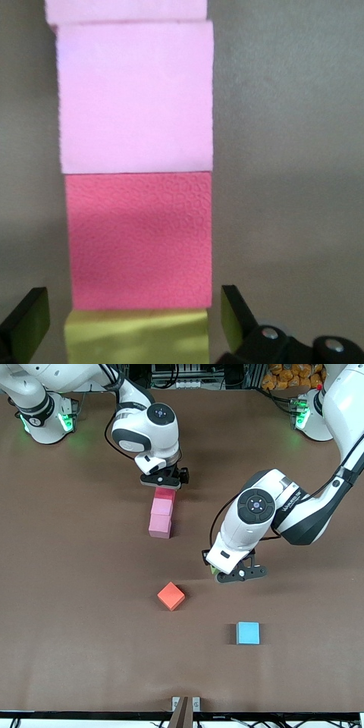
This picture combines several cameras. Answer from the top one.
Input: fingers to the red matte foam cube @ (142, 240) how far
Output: 51 millimeters.
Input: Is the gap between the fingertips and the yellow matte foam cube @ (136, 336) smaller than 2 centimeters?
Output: No.
